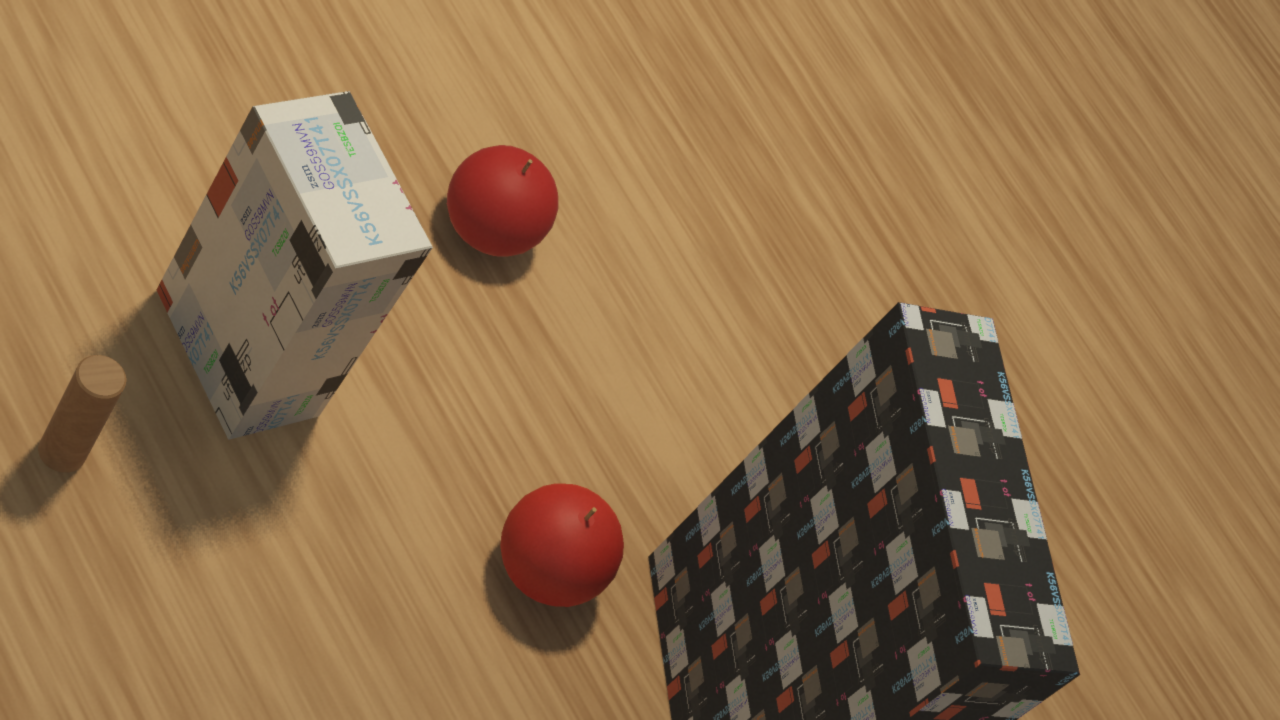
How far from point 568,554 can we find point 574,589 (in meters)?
0.02

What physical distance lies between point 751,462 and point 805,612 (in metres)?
0.10

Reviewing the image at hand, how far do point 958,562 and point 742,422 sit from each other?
37.1cm

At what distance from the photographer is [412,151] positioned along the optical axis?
1365 millimetres

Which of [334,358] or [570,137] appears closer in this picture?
[334,358]

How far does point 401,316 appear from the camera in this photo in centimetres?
129.5

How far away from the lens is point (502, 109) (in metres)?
1.42

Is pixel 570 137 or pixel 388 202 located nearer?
pixel 388 202

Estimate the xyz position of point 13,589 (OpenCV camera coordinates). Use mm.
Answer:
(-304, 112, 1100)

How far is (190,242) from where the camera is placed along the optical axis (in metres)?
1.19

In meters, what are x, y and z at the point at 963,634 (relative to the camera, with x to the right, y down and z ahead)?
(0.143, 0.121, 0.999)

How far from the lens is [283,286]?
3.669 ft

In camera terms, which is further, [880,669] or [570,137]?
[570,137]

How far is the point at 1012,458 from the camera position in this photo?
1.06m

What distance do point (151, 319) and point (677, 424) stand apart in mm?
318

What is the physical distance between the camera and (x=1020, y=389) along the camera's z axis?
149.6 centimetres

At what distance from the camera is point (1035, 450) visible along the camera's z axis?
147.1 centimetres
